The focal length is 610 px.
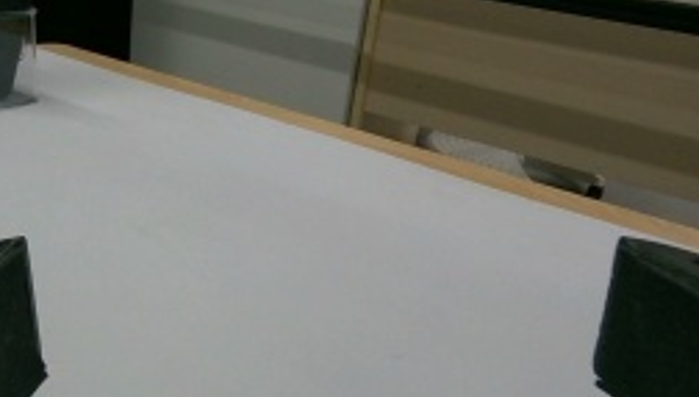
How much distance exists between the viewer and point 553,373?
0.27 metres

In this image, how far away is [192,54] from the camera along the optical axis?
1767mm

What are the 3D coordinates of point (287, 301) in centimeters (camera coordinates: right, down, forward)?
(-3.0, 4.8, 28.2)

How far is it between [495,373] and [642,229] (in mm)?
248

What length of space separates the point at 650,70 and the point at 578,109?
0.15 metres

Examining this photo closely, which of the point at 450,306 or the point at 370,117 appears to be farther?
the point at 370,117

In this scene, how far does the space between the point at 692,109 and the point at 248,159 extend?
3.852 ft

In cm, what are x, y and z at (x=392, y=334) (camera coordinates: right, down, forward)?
(1.8, 6.1, 27.3)

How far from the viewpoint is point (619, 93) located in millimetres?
1366

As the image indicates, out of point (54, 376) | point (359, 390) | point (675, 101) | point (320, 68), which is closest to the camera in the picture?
point (54, 376)

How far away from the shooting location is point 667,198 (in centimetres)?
143.1

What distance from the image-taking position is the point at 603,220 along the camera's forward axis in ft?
1.54

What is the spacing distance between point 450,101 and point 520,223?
3.808 feet

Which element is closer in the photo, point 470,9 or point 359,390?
point 359,390

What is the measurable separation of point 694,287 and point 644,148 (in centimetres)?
142.3

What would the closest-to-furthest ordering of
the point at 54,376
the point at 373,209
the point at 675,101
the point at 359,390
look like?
the point at 54,376
the point at 359,390
the point at 373,209
the point at 675,101

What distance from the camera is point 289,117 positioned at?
1.902ft

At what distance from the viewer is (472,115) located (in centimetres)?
151.8

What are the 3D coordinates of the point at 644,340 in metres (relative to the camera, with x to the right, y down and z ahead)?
(0.041, 0.020, 0.092)

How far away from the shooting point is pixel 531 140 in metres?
1.48

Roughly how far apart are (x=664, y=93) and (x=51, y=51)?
1187mm

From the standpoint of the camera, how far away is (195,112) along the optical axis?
50.2 centimetres

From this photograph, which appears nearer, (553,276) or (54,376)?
(54,376)
